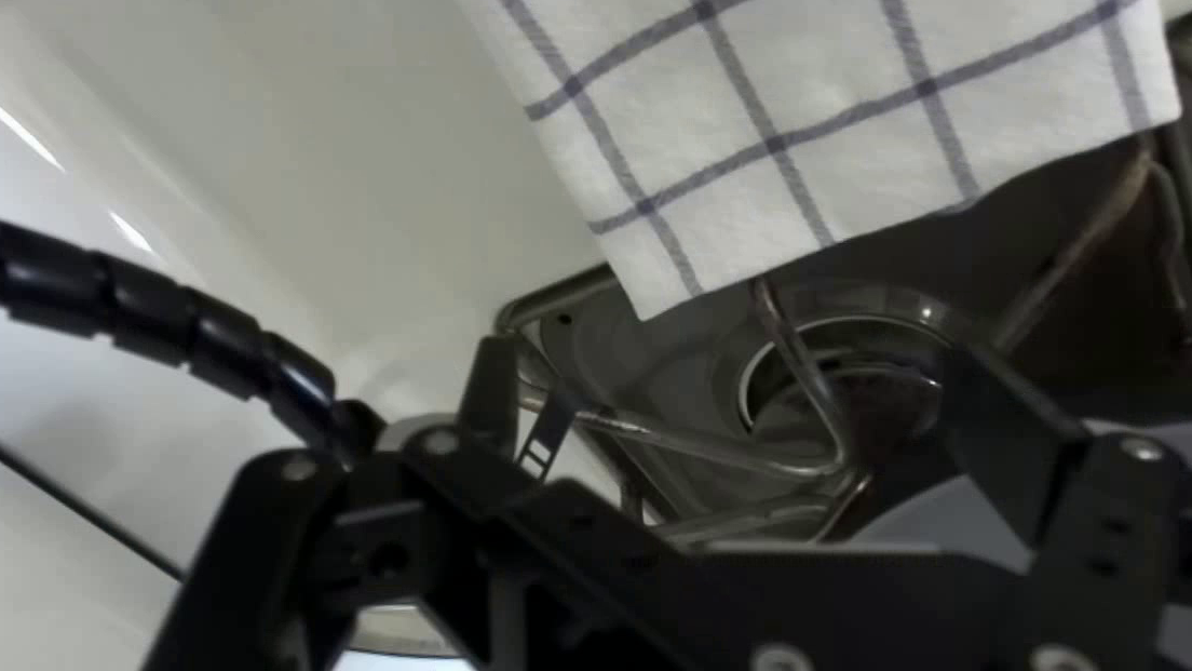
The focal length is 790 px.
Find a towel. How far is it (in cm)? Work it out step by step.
Pixel: (811, 56)
Opposite edges: (522, 105), (1180, 105)
Size in pixels = 1180 - 522 = 658 px
Physical size ≈ 15.4 cm
Depth = focal length × physical size / size in pixels = 790 × 15.4 / 658 = 18.5 cm
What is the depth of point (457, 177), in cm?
26.3
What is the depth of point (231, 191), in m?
0.280
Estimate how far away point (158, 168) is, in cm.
27.8
